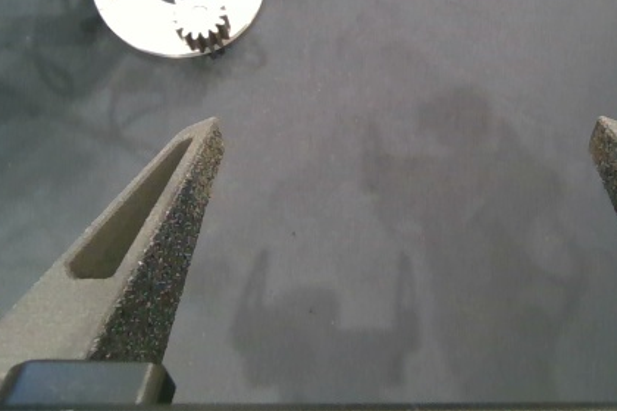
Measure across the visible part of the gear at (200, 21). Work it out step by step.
Physical span ≈ 3.8 cm
Edge pixels: (176, 29), (225, 13)
Span in pixels = √((225 − 176)² + (29 − 13)²) = 52 px
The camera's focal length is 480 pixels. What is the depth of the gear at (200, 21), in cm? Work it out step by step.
Depth = focal length × physical span / span in pixels = 480 × 3.8 / 52 = 35.1 cm
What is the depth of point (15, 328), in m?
0.070
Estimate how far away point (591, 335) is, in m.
0.362
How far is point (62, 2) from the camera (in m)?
0.389
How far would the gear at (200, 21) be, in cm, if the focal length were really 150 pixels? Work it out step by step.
Depth = focal length × physical span / span in pixels = 150 × 3.8 / 52 = 11.0 cm
